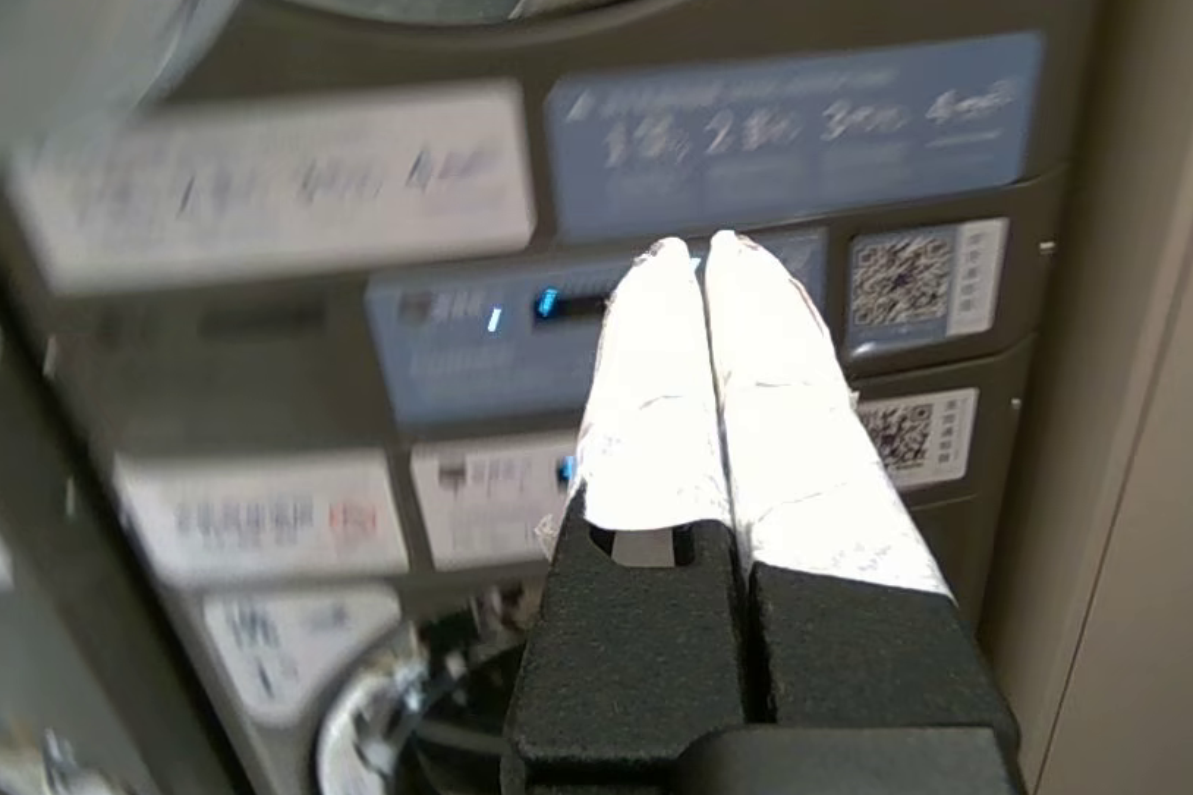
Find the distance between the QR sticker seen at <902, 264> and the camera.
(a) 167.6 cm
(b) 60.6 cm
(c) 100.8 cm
(b) 60.6 cm

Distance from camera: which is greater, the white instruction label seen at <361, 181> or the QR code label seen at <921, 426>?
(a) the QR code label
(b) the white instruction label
(a) the QR code label

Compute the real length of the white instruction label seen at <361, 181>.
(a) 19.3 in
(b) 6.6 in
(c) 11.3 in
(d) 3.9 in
(c) 11.3 in

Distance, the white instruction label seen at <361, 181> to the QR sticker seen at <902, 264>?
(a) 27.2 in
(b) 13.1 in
(b) 13.1 in

